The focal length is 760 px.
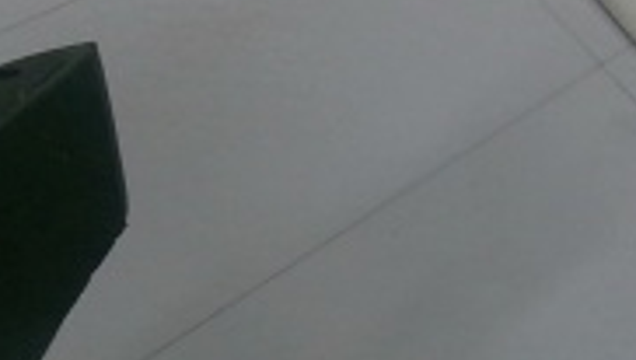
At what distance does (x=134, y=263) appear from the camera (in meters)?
0.179

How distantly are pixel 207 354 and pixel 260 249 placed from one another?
0.025m

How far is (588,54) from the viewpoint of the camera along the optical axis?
0.667 feet

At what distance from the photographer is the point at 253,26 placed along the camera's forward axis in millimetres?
207

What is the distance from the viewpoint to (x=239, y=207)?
18.5 cm

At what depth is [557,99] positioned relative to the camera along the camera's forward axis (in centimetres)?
19.7

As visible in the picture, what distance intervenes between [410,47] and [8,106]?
14.4 centimetres

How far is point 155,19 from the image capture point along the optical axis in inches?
8.18

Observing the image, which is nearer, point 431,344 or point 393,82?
point 431,344

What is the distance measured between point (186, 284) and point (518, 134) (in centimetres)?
8.9

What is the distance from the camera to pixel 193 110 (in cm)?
19.6

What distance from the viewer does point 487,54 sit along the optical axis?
0.667 ft

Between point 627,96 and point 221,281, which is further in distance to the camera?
point 627,96

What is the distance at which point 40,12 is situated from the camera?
208 millimetres

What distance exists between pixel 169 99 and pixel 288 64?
0.031m

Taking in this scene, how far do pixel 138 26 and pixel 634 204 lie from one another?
137mm

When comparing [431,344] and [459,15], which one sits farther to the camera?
[459,15]

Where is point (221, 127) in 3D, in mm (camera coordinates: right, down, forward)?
(-23, -13, 194)

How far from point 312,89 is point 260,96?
0.044ft

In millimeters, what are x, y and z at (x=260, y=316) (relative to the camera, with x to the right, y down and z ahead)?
(-12, 30, 174)

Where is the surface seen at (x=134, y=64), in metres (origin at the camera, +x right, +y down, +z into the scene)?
(-0.045, -0.030, 0.202)
